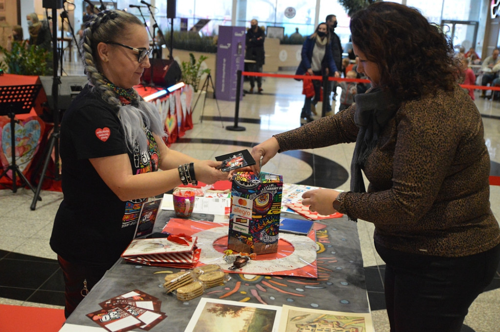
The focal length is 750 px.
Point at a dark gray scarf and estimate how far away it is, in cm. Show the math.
Position in the image: (368, 130)
Opposite edges: (353, 191), (378, 88)
Apparent size = sqrt((378 - 353)^2 + (191 - 88)^2) = 106 px
Physical size: about 37.7 cm
Depth = focal length * physical size / apparent size = 750 * 37.7 / 106 = 266.7 cm
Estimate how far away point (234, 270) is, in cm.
274.7
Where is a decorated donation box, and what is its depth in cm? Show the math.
Position in the image: (255, 212)
Opposite edges: (251, 252), (261, 172)
Apparent size = sqrt((261 - 251)^2 + (252 - 172)^2) = 81 px
Physical size: about 30.5 cm
Depth = focal length * physical size / apparent size = 750 * 30.5 / 81 = 282.4 cm
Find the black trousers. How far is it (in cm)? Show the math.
Position in the image: (78, 281)
Opposite edges: (64, 315), (87, 265)
Apparent size = sqrt((87 - 64)^2 + (315 - 265)^2) = 55 px
Physical size: about 21.8 cm
Depth = focal length * physical size / apparent size = 750 * 21.8 / 55 = 297.3 cm
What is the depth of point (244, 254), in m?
2.843
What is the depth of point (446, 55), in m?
2.536
